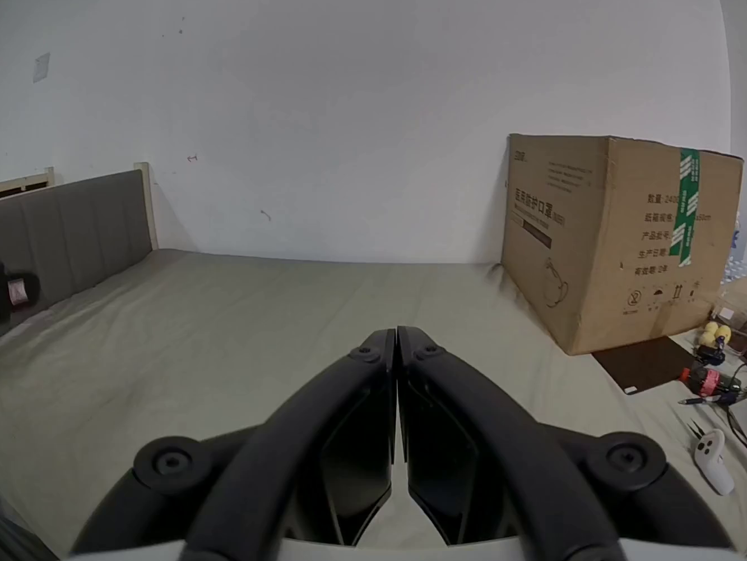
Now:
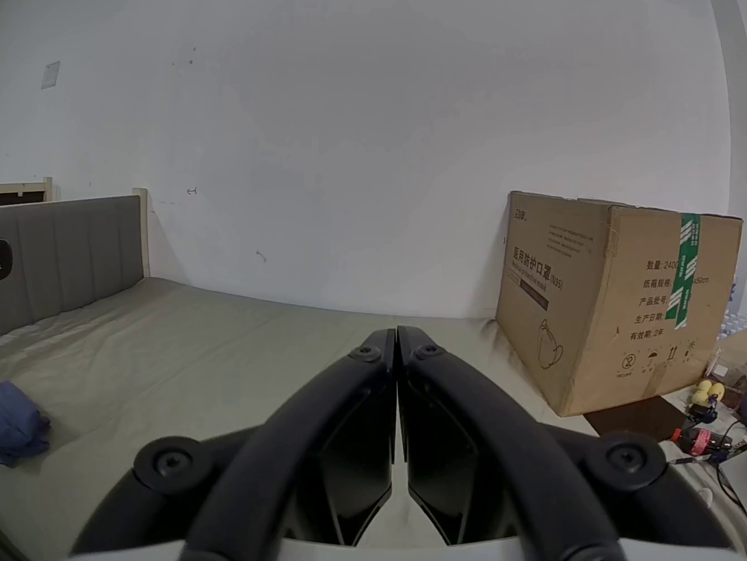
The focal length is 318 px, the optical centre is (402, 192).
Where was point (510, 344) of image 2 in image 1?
[516, 285]
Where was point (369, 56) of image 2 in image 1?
[359, 8]
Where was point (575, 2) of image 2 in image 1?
out of view
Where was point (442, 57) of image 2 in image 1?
[434, 4]
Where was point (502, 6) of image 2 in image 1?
out of view
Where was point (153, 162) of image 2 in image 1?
[152, 135]
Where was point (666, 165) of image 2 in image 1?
[666, 109]
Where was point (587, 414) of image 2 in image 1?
[595, 352]
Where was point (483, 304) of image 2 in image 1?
[488, 249]
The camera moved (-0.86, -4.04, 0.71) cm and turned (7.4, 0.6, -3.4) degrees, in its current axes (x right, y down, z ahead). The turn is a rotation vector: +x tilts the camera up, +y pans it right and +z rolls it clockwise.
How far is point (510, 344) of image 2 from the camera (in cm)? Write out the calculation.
In image 1: (516, 285)
Lens distortion: too large to triangulate
Estimated depth: about 94.6 cm
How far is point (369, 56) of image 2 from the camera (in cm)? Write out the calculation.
In image 1: (359, 8)
Lens distortion: too large to triangulate
Estimated depth: about 111.8 cm
